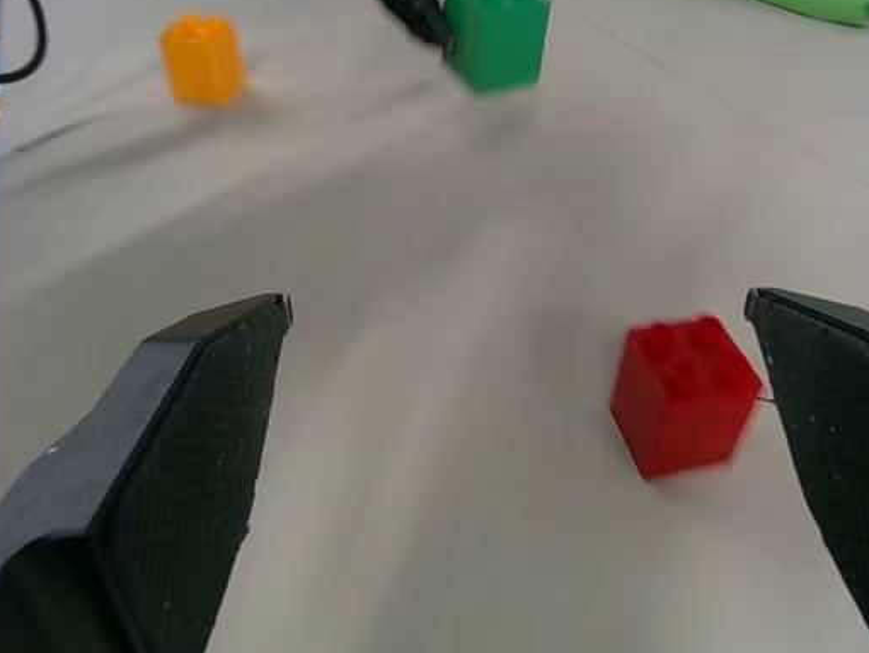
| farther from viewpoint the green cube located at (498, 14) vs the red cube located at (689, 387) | green cube |
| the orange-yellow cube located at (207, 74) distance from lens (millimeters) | 377 |
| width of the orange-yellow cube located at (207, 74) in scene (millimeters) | 40 |
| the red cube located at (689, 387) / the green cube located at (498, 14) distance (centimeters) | 19 |
